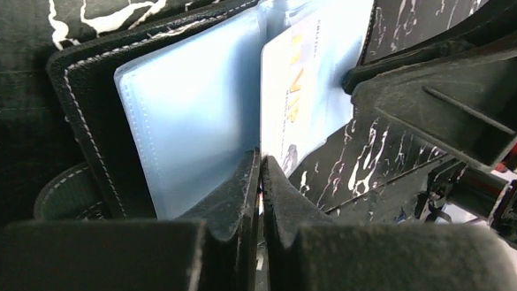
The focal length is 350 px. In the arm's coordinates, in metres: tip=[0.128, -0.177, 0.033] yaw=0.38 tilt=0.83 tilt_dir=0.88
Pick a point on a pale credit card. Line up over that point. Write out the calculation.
Pale credit card: at (298, 82)
Spot straight below the gripper: (249, 152)
Gap right in the image ≈ 0.025 m
Gap up in the image ≈ 0.028 m
Image right, in the arm's axes = (cos(yaw), sin(yaw)) = (cos(0.38), sin(0.38)) = (0.929, 0.371)
Image up, in the arm's axes = (-sin(yaw), cos(yaw)) = (-0.371, 0.929)
Move = gap right · image right + gap up · image up = 0.025 · (0.929, 0.371) + 0.028 · (-0.371, 0.929) = (0.013, 0.035) m
Goal = tip + move = (0.128, -0.177) + (0.013, 0.035) = (0.141, -0.142) m
Distance to move = √(0.013² + 0.035²) = 0.037 m
Lined up already (within 0.02 m)? 0.037 ≥ 0.02, so no
